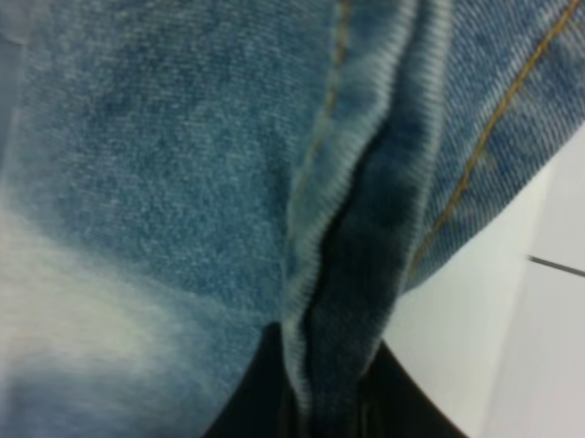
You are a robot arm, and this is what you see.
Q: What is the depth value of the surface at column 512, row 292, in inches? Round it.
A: 18
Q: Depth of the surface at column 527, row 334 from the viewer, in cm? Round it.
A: 47
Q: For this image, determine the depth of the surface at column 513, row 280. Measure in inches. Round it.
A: 18
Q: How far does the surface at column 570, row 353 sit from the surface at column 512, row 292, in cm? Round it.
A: 9
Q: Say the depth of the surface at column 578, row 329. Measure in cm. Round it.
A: 50
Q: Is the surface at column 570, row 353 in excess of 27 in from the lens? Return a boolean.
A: false
